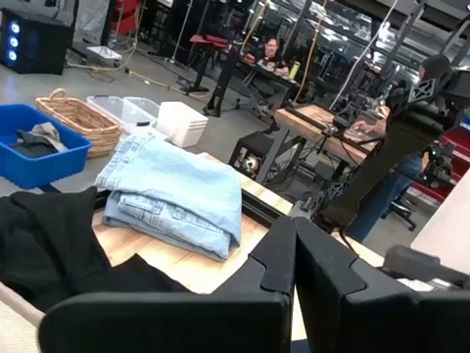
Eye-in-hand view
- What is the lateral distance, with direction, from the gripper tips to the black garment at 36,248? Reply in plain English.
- Around 29.8cm to the left.
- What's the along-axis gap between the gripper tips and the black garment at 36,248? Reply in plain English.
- 25.0cm.
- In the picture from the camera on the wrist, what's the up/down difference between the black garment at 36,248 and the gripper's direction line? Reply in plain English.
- Around 16.6cm down, I think.
